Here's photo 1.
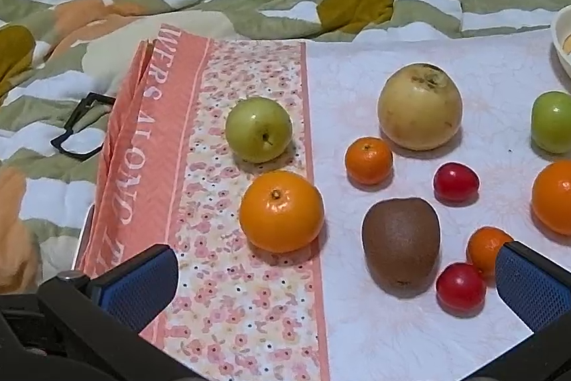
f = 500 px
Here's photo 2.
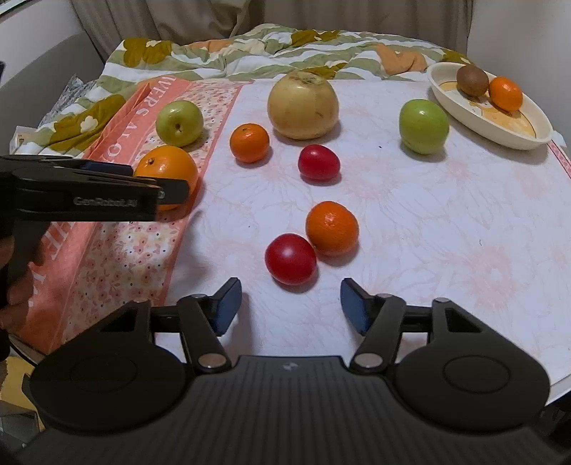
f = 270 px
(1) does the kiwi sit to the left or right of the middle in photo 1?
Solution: right
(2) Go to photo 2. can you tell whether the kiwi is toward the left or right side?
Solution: right
